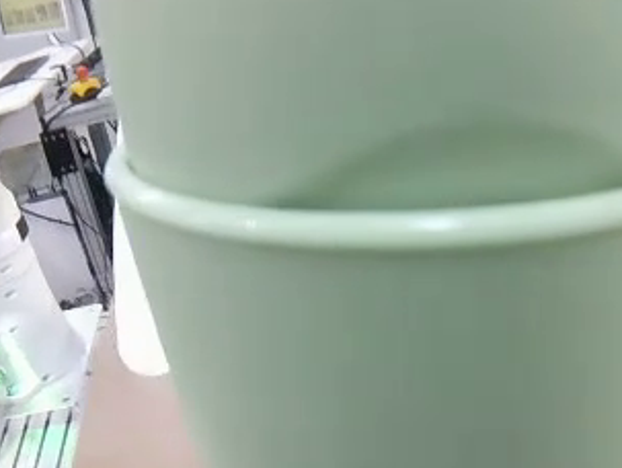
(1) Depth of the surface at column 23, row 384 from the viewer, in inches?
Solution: 34.6 in
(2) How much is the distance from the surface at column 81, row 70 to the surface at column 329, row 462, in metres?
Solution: 2.774 m
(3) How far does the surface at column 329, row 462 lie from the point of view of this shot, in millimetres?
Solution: 71 mm
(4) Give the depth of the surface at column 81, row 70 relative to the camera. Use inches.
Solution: 103.5 in
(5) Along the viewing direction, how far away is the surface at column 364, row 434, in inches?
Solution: 2.7 in
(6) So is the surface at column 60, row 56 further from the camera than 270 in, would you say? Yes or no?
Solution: no
